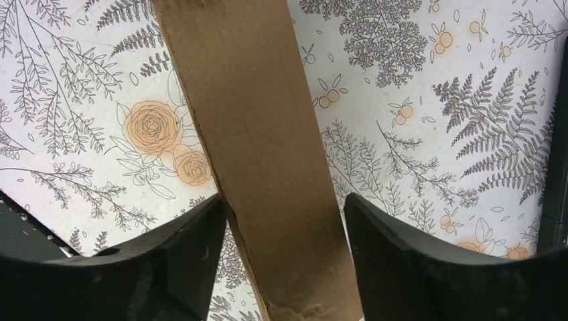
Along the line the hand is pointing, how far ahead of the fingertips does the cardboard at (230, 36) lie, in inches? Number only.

1.0

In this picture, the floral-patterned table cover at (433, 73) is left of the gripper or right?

right

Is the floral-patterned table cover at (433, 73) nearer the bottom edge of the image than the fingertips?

no

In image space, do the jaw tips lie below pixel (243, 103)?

yes

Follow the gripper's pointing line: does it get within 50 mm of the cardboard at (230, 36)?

no

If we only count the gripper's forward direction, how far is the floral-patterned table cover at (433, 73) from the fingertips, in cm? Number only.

11.5

